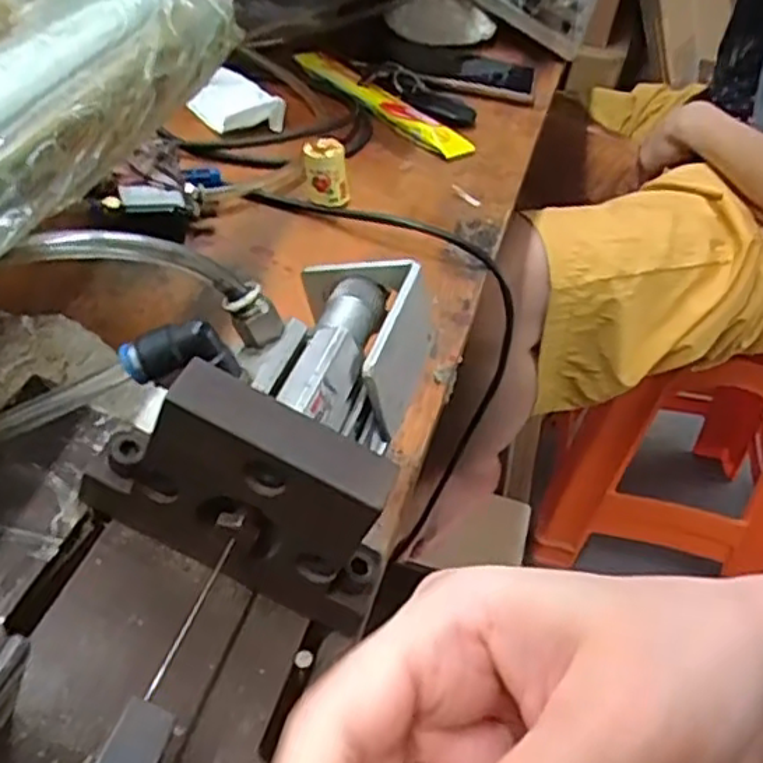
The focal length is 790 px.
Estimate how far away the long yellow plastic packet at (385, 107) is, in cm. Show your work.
Endpoints: (298, 53), (469, 155)
Real size ≈ 16.6 cm
Size in the image = sqrt((469 - 298)^2 + (155 - 53)^2) = 199 px
Distance from the camera = focal length * real size / size in the image = 790 * 16.6 / 199 = 65.9 cm
